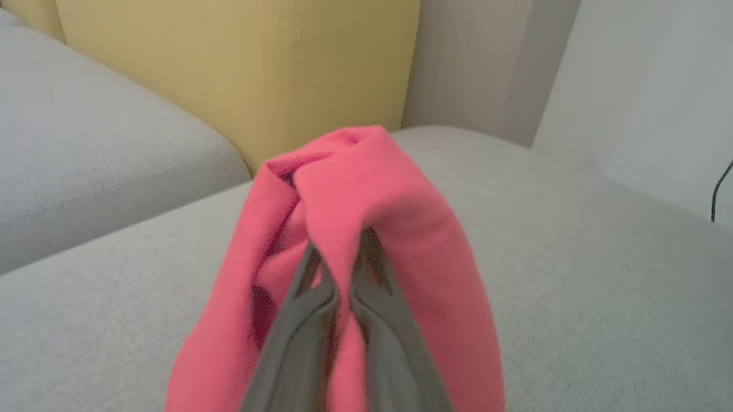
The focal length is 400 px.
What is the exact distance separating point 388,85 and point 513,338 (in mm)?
520

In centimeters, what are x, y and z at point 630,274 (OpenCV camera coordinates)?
(23.3, 6.1, 36.4)

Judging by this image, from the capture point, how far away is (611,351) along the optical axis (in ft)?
0.943

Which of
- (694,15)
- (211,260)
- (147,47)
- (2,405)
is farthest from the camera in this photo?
(147,47)

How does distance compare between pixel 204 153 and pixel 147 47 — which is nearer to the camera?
pixel 204 153

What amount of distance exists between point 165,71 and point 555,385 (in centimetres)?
81.8

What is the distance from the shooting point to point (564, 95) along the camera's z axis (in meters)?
0.781

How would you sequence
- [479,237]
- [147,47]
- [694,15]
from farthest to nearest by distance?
[147,47] > [694,15] > [479,237]

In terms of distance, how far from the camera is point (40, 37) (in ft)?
3.306

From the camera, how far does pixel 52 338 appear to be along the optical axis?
23.6 centimetres

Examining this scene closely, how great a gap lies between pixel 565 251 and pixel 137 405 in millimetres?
356

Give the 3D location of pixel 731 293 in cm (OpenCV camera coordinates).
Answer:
(32.6, 7.8, 36.5)

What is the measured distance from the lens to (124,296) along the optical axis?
0.889ft

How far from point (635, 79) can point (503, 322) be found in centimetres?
62.3

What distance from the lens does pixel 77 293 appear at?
10.74 inches

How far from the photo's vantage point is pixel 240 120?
64.2 cm

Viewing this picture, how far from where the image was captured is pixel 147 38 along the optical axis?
2.527 ft

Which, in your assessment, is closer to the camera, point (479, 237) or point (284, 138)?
point (479, 237)

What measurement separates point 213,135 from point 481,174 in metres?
0.406

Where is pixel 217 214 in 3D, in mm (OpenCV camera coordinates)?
(-143, 8, 377)

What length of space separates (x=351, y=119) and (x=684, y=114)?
0.549 m

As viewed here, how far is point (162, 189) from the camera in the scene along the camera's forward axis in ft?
1.683

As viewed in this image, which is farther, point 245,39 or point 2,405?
point 245,39
